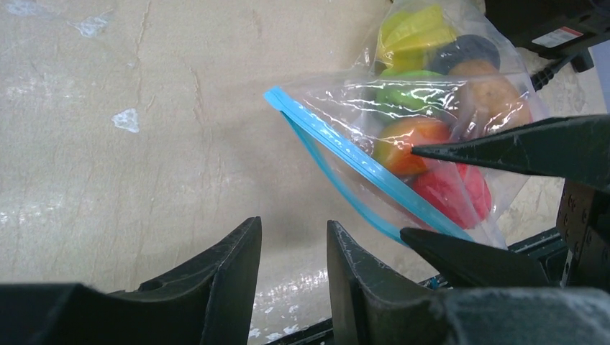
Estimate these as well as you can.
To grasp the orange-green fruit at (x=418, y=129), the jaws have to slide right.
The fingertips would draw level with the orange-green fruit at (x=418, y=129) after a forward move of 12.5 centimeters.
The remaining forward travel before the fingers are even with the teal zip strip at (x=303, y=120) is 7.1 centimeters.
The lateral move that lines the hand up with the teal zip strip at (x=303, y=120) is 0.4 centimeters right.
